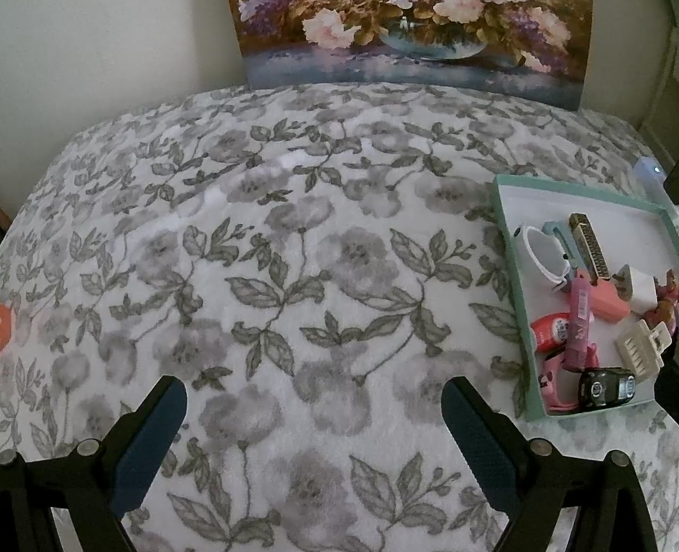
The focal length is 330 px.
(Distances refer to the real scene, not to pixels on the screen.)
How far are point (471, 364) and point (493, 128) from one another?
323mm

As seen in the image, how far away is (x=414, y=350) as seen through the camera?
237 mm

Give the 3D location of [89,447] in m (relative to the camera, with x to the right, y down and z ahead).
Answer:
(-0.063, 0.044, 0.056)

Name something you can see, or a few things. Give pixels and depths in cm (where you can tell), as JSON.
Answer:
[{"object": "black toy car", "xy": [606, 386]}, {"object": "shallow teal tray", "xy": [503, 222], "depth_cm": 26.1}]

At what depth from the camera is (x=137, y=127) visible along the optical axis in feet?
1.57

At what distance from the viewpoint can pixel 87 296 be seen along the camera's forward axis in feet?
0.94

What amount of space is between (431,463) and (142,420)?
0.19 metres

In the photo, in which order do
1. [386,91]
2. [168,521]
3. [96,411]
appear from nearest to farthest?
1. [168,521]
2. [96,411]
3. [386,91]

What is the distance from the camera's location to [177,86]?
1.700ft

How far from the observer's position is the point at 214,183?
353mm

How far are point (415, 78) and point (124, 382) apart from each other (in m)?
0.56

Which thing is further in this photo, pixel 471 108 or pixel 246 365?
pixel 471 108

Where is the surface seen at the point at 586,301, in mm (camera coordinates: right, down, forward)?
(201, 18, 206)

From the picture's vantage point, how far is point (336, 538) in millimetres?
167

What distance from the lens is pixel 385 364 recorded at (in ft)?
0.77

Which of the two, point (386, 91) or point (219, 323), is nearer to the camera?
point (219, 323)

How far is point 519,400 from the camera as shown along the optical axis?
0.680 feet

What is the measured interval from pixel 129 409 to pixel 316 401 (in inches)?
6.58
